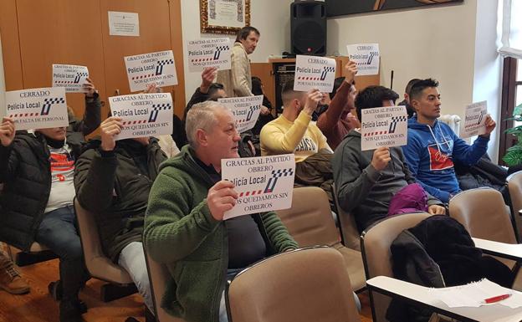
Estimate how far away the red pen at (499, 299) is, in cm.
151.0
